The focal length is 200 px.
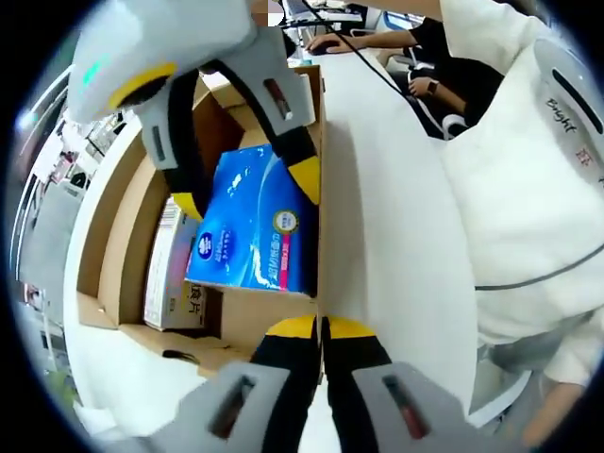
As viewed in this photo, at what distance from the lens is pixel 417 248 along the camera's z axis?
0.177 metres

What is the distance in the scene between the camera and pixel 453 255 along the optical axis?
169 millimetres

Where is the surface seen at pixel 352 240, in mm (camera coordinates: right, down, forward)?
(35, 10, 189)

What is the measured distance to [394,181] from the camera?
21.1 centimetres

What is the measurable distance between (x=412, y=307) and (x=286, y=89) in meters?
0.192

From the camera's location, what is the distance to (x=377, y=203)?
0.661 feet

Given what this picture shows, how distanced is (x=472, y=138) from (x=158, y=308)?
1.382ft

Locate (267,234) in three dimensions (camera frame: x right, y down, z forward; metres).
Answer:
(-0.033, 0.003, 0.134)

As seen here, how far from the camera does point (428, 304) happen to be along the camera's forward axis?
0.155 meters

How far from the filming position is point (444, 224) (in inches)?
7.23

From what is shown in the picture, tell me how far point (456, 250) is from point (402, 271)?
0.069 meters

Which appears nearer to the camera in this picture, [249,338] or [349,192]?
[249,338]

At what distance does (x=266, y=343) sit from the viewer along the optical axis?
0.074 m

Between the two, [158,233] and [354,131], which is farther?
[354,131]

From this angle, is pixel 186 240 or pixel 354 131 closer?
pixel 186 240

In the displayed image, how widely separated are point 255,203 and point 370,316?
0.441 feet

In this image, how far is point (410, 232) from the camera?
185 millimetres

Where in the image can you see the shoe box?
(133, 217)
